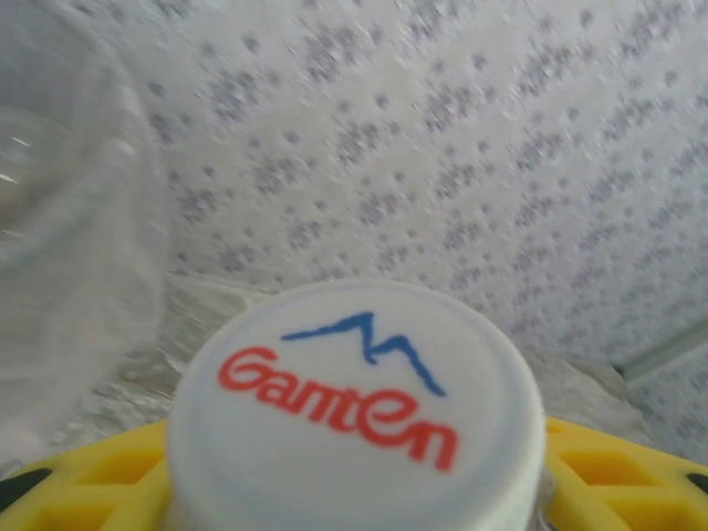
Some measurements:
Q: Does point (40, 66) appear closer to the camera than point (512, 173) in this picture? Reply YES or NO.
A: YES
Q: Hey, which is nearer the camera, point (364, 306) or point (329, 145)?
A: Comparing how far point (364, 306) and point (329, 145) are from the camera, the nearer is point (364, 306).
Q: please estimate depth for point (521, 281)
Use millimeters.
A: From the lens, point (521, 281) is about 604 millimetres away.
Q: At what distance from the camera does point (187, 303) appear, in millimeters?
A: From where the picture was taken, point (187, 303) is about 479 millimetres away.
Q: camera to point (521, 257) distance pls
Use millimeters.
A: The camera is separated from point (521, 257) by 565 millimetres.
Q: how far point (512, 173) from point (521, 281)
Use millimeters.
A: Point (512, 173) and point (521, 281) are 201 millimetres apart.
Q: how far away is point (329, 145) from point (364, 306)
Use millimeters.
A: The segment joining point (364, 306) and point (329, 145) has a length of 354 millimetres.
